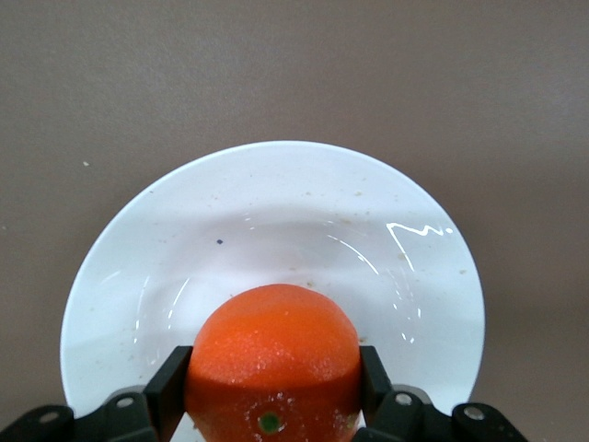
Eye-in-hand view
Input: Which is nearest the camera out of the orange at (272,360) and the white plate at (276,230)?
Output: the orange
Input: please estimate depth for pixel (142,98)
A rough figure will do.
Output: ~190 mm
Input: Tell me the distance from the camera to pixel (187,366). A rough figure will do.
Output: ~147 mm
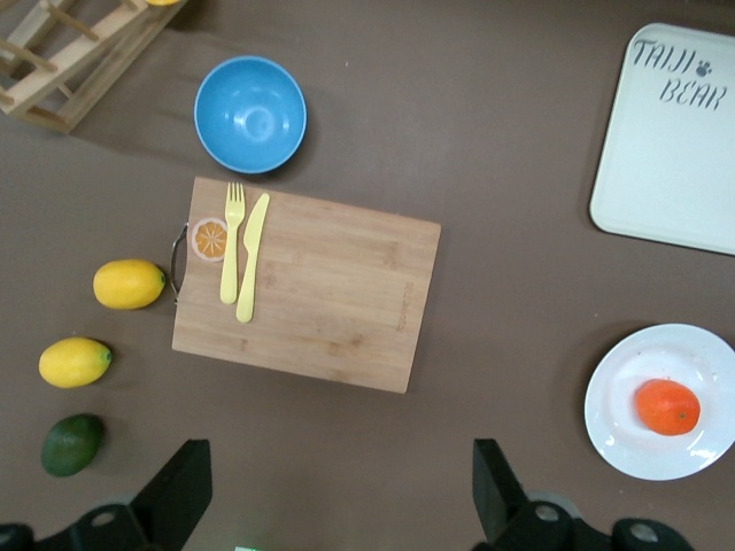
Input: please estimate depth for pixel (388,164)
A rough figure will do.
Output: ~592 mm
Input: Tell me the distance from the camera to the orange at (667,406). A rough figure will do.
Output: ~575 mm
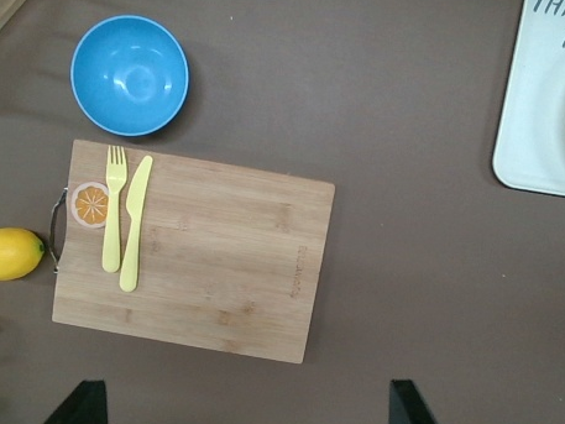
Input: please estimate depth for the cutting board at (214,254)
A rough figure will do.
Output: ~607 mm
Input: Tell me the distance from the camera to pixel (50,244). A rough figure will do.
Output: ~616 mm
